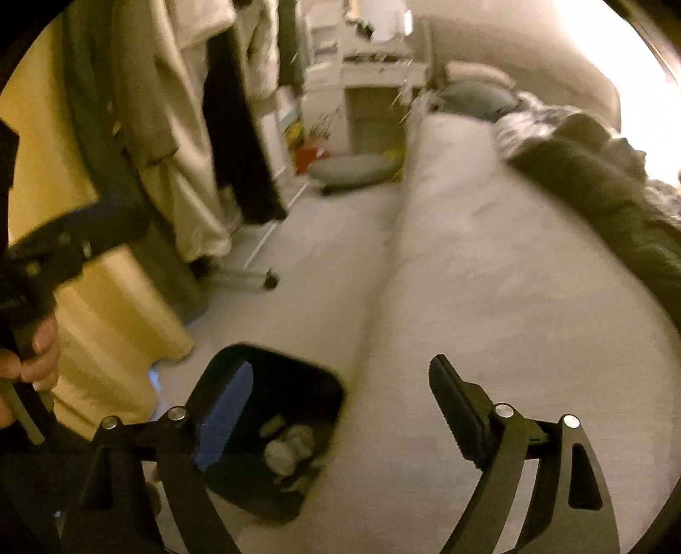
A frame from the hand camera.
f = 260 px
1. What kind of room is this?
It looks like a bedroom.
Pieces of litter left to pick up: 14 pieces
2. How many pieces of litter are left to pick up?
14 pieces
3. i need the depth for the spot at 470,120
(in inches)
about 29.0 in
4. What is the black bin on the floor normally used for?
Holding trash
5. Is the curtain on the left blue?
No, it's yellow.
